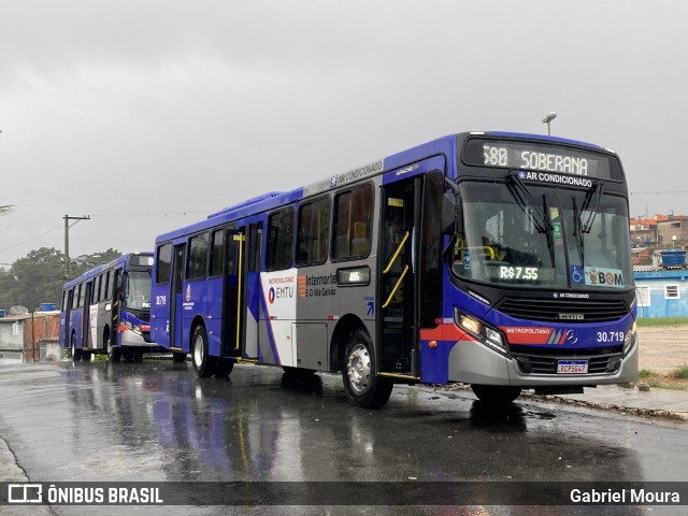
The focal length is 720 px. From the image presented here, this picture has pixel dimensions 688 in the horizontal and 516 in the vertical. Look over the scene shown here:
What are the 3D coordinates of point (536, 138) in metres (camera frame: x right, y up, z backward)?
(2.34, 1.45, -8.67)

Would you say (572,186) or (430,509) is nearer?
(430,509)

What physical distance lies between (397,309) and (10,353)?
6699 centimetres

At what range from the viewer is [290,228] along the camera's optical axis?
39.2 feet

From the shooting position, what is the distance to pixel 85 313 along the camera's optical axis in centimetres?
2867

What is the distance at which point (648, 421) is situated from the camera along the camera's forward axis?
8.80 m

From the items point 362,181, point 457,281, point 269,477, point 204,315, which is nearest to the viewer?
point 269,477

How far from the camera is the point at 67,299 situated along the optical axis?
33.3m

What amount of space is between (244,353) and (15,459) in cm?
635

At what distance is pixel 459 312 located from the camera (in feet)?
26.2

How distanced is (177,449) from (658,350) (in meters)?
15.9

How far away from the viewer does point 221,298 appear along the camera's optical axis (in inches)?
553

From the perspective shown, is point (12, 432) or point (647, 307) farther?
point (647, 307)

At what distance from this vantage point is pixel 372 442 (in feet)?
24.8

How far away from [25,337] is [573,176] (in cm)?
6449

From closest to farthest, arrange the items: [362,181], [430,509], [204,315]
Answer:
[430,509] < [362,181] < [204,315]

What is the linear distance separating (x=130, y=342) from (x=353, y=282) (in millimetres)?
14590

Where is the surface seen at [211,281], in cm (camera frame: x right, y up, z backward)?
(-273, -47, -1471)

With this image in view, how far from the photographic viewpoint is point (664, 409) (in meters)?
9.30

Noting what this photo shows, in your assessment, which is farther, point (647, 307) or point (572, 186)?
point (647, 307)

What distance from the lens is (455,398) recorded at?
1133 centimetres

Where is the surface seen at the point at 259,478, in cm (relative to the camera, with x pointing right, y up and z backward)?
(-72, -188, -609)

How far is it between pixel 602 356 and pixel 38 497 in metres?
5.99
